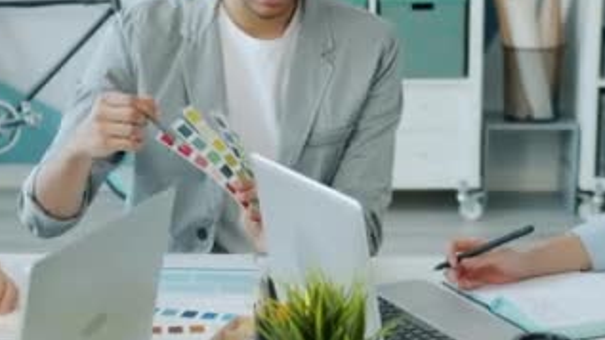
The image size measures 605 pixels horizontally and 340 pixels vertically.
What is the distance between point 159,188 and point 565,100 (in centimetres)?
288

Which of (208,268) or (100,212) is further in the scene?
(100,212)

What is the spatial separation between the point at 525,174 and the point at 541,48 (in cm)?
63

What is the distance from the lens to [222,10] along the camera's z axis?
7.08 ft

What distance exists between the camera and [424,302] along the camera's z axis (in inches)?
66.0

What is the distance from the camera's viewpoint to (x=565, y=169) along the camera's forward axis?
4.71 metres

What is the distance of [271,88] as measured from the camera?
2152mm

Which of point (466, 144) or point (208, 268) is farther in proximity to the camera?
point (466, 144)

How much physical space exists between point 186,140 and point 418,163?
9.01 ft

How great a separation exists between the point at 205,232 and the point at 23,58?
9.47 feet

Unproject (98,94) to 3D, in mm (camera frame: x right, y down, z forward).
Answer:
(-340, -125, 2069)

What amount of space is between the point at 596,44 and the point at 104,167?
2.75 metres

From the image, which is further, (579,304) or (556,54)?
(556,54)

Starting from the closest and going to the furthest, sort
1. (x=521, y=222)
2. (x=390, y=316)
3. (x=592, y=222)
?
1. (x=390, y=316)
2. (x=592, y=222)
3. (x=521, y=222)

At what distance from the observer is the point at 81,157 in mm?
1879

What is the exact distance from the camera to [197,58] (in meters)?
2.12

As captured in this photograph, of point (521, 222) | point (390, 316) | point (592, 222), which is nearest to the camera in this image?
point (390, 316)

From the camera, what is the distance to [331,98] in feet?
6.99

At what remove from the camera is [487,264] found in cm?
178

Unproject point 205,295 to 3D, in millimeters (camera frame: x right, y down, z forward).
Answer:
(-136, 174, 1744)

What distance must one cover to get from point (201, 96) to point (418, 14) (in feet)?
7.66

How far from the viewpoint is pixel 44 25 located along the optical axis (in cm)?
472

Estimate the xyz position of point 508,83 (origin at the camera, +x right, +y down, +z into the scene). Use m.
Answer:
(0.74, -0.31, 4.54)
